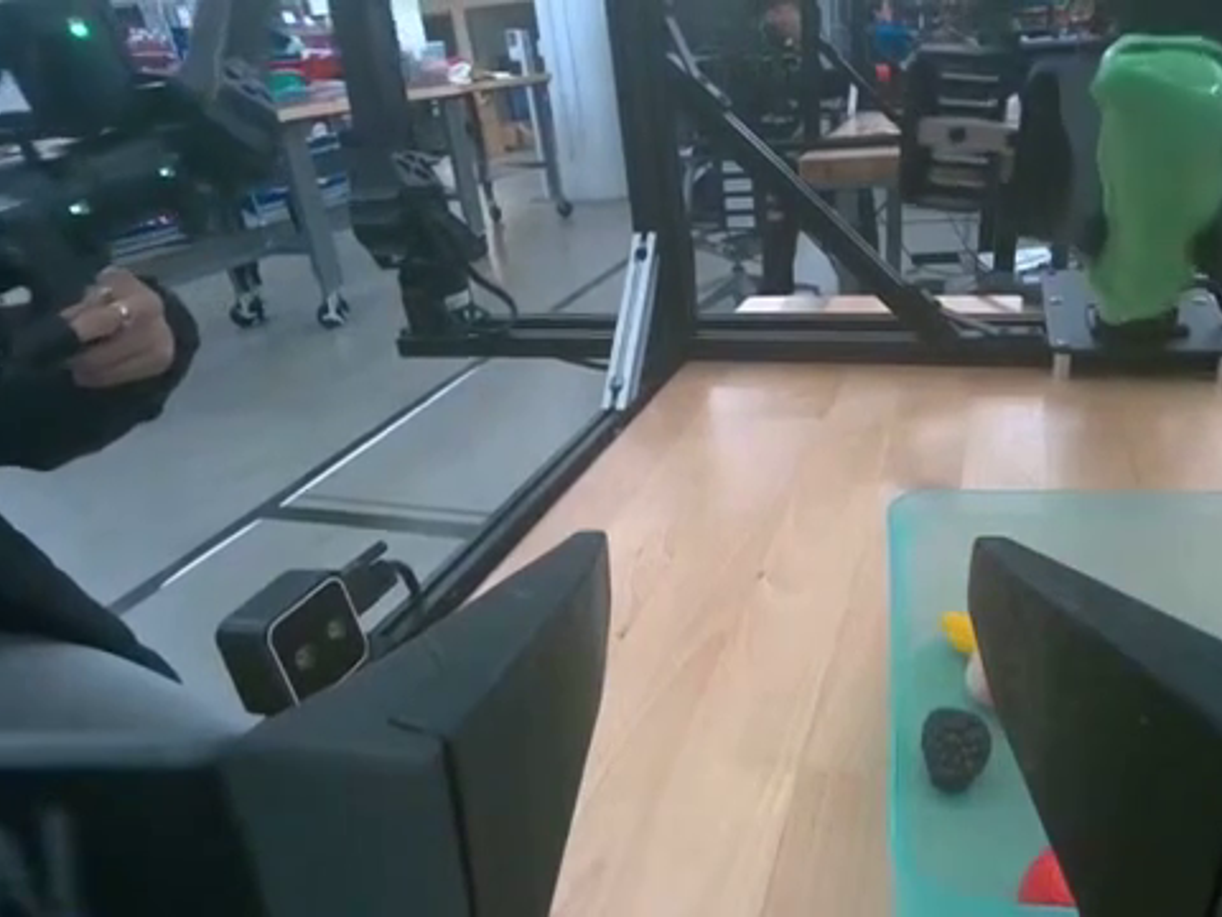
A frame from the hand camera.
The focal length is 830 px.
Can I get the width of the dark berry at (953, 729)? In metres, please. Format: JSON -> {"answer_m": 0.02}
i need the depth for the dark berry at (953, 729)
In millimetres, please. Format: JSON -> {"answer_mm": 281}
